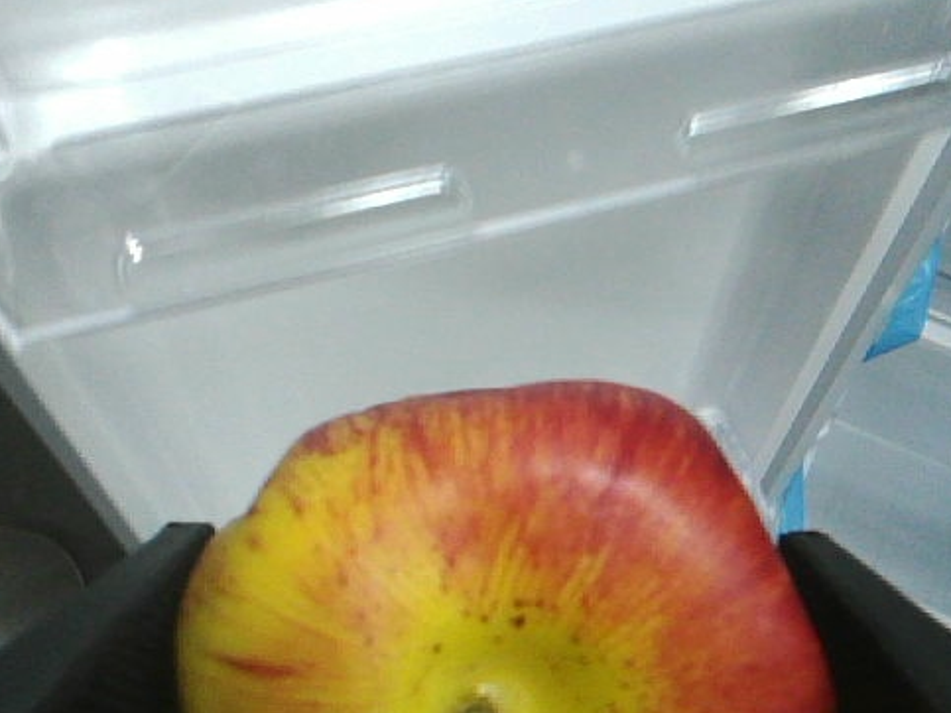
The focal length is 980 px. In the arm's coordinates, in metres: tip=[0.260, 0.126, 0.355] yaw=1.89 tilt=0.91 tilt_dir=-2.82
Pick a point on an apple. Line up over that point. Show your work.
Apple: at (497, 623)
Spot straight below the gripper: (509, 601)
Error right in the picture: about -0.001 m
Error up in the picture: about -0.009 m
Picture right, in the arm's axes = (cos(yaw), sin(yaw)) = (cos(1.89), sin(1.89)) = (-0.314, 0.949)
Picture up, in the arm's axes = (-sin(yaw), cos(yaw)) = (-0.949, -0.314)
Move = error right * picture right + error up * picture up = -0.001 * (-0.314, 0.949) + (-0.009) * (-0.949, -0.314) = (0.009, 0.002) m
Target = tip + move = (0.260, 0.126) + (0.009, 0.002) = (0.269, 0.128) m
Distance to move = sqrt(0.009^2 + 0.002^2) = 0.009 m
Lined up before moving (within 0.02 m)? 0.009 < 0.02, so yes
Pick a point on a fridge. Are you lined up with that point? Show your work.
Fridge: at (235, 180)
Spot straight below the gripper: (509, 601)
Error right in the picture: about -0.065 m
Error up in the picture: about 0.122 m
Picture right, in the arm's axes = (cos(yaw), sin(yaw)) = (cos(1.89), sin(1.89)) = (-0.314, 0.949)
Picture up, in the arm's axes = (-sin(yaw), cos(yaw)) = (-0.949, -0.314)
Move = error right * picture right + error up * picture up = -0.065 * (-0.314, 0.949) + 0.122 * (-0.949, -0.314) = (-0.095, -0.100) m
Target = tip + move = (0.260, 0.126) + (-0.095, -0.100) = (0.165, 0.026) m
Distance to move = sqrt((-0.095)^2 + (-0.100)^2) = 0.138 m
Lined up (within 0.02 m)? 0.138 >= 0.02, so no
